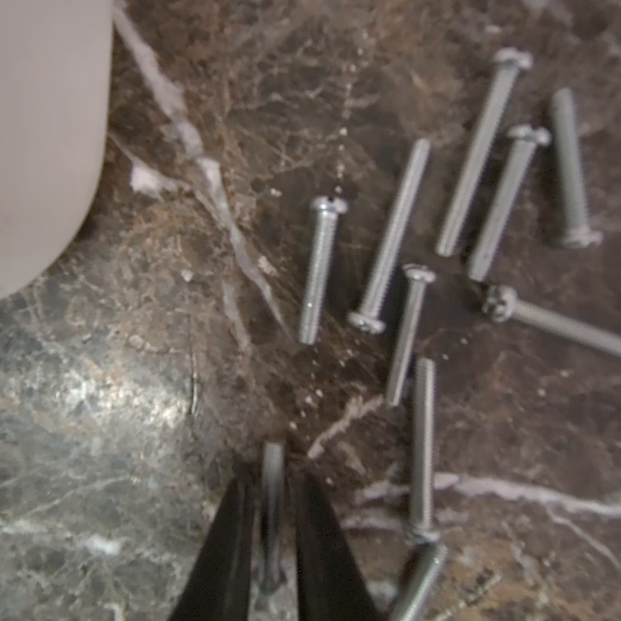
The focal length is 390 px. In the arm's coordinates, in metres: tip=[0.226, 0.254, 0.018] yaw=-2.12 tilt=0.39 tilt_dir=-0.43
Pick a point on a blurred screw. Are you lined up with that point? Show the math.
Blurred screw: at (274, 507)
Where the gripper would land: (271, 484)
Offset right in the picture ≈ 0.001 m
Offset up in the picture ≈ -0.007 m
Picture right, in the arm's axes = (cos(yaw), sin(yaw)) = (cos(-2.12), sin(-2.12)) = (-0.522, -0.853)
Picture up, in the arm's axes = (-sin(yaw), cos(yaw)) = (0.853, -0.522)
Move = offset right × picture right + offset up × picture up = 0.001 × (-0.522, -0.853) + (-0.007) × (0.853, -0.522) = (-0.006, 0.003) m
Goal = tip + move = (0.226, 0.254) + (-0.006, 0.003) = (0.220, 0.257) m
Distance to move = √((-0.006)² + 0.003²) = 0.007 m
Lined up (within 0.02 m)? 0.007 < 0.02, so yes
